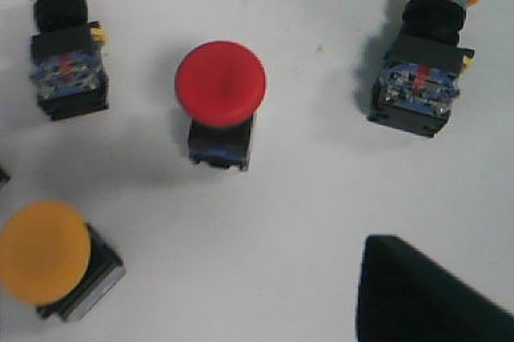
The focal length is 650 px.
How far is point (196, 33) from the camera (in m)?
0.362
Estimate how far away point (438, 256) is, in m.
0.309
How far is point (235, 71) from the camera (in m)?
0.272
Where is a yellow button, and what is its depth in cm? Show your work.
Pixel: (43, 252)
Endpoints: (42, 201), (42, 304)
Size in pixels = 304 - 201 = 103 px
Real size ≈ 3.9 cm
Depth = focal length * real size / size in pixels = 650 * 3.9 / 103 = 24.6 cm
